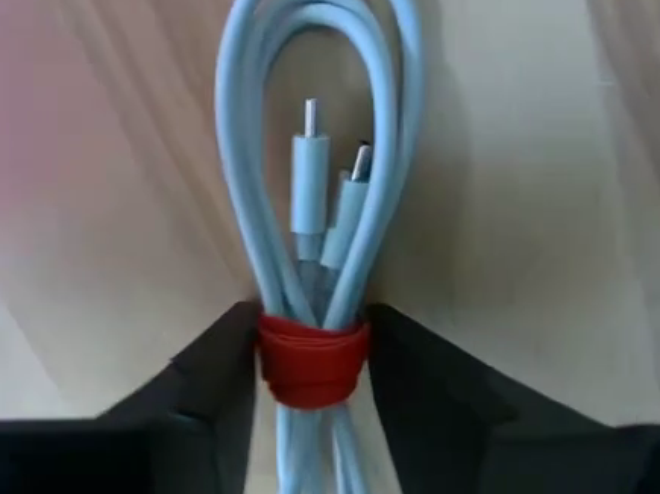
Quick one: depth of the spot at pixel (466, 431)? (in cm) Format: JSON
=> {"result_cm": 6.6}
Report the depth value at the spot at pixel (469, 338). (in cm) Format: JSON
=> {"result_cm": 10.6}
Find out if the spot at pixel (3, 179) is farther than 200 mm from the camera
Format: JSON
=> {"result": false}
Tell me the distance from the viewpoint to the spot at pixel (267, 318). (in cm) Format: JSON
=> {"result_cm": 9.2}
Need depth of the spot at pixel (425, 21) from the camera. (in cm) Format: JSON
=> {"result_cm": 8.5}
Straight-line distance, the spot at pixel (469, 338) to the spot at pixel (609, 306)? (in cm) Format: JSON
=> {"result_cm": 2.7}
